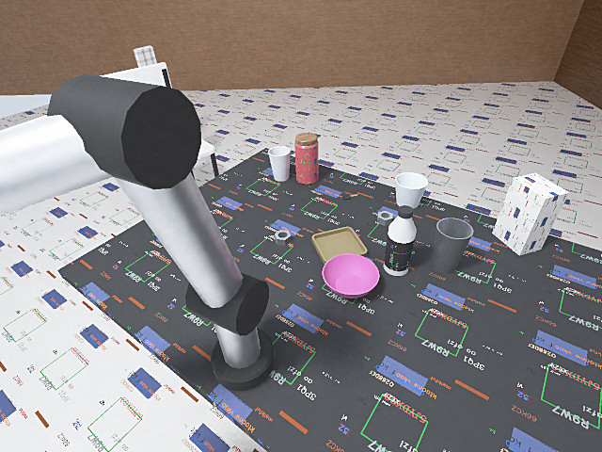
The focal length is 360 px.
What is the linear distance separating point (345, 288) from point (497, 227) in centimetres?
43.8

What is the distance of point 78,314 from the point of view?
5.565 ft

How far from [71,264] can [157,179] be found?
2.497 ft

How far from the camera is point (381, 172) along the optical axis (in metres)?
2.620

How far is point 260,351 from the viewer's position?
2.119 feet

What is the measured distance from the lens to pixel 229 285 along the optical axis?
48.8 centimetres

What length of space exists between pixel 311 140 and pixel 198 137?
758mm

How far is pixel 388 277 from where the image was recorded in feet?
2.702

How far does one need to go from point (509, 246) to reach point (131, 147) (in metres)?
0.896

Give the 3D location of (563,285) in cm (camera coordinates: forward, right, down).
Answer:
(78.3, 57.9, 13.1)

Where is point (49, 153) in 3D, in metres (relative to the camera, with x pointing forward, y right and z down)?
(0.291, -0.206, -0.059)

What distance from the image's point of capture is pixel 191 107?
12.64 inches

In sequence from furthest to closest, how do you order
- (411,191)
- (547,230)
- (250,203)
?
(250,203)
(411,191)
(547,230)

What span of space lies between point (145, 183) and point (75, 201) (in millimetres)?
2622

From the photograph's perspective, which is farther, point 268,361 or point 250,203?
point 250,203

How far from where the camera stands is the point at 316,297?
786 millimetres

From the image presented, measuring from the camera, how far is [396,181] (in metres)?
1.006

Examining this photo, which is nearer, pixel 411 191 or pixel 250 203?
pixel 411 191

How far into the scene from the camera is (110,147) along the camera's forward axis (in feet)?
0.910

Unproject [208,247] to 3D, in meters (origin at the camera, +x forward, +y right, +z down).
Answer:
(0.423, -0.110, 0.025)

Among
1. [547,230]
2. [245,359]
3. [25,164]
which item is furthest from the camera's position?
[547,230]

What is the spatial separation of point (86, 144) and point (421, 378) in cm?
61.7
